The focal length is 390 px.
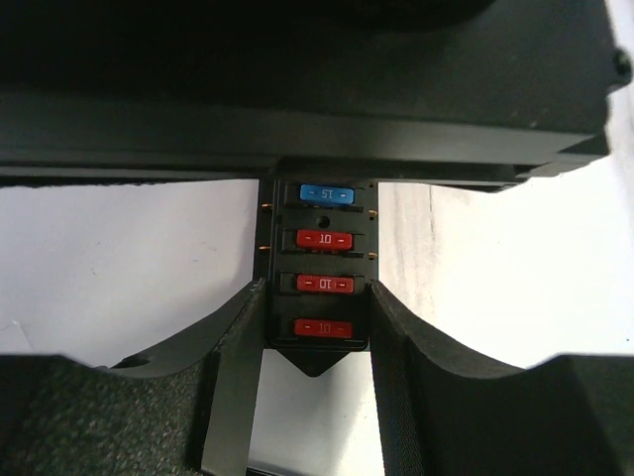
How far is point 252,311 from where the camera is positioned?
11.3cm

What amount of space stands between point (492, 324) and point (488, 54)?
15.6cm

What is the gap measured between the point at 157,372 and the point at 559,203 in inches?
7.70

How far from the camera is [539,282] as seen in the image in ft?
0.589

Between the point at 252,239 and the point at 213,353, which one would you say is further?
the point at 252,239

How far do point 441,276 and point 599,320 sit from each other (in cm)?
7.8

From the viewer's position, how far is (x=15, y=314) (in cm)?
15.4

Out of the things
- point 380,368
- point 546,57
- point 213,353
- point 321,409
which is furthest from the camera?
point 321,409

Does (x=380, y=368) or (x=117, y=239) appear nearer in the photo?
(x=380, y=368)

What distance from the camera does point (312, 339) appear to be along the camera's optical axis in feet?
0.438

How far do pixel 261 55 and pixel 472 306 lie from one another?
0.166 meters

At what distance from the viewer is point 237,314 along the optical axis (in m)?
0.105

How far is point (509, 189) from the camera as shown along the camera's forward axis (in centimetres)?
18.7

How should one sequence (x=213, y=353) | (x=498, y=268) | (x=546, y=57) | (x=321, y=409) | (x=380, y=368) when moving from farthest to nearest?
(x=498, y=268) → (x=321, y=409) → (x=380, y=368) → (x=213, y=353) → (x=546, y=57)

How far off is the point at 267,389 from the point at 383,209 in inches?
3.65

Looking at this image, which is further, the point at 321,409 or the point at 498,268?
the point at 498,268

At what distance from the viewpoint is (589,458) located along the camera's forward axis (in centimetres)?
3.2

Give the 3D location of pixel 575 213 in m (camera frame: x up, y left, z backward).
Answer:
(0.013, -0.127, -0.189)

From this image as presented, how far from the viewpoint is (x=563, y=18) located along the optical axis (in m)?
0.047

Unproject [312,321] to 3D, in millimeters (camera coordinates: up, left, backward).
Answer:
(-27, 1, -130)

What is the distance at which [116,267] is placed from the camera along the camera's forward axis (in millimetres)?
162

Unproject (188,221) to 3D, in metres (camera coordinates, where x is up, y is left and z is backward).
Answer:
(0.008, 0.056, -0.169)

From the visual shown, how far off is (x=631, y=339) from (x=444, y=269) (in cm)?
9.4
